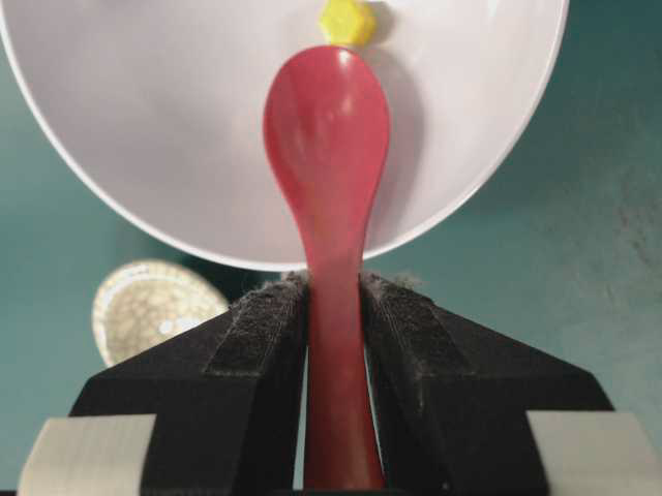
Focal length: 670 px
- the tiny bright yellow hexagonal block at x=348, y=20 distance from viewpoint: 193 millimeters
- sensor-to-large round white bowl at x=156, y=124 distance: 203 millimeters
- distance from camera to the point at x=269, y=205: 203 millimeters
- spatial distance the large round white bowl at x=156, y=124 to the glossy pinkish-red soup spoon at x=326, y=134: 63 millimeters
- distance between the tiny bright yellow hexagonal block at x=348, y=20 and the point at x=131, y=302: 137 millimeters
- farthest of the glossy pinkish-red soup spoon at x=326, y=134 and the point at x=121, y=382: the glossy pinkish-red soup spoon at x=326, y=134
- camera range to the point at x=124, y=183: 191 millimeters
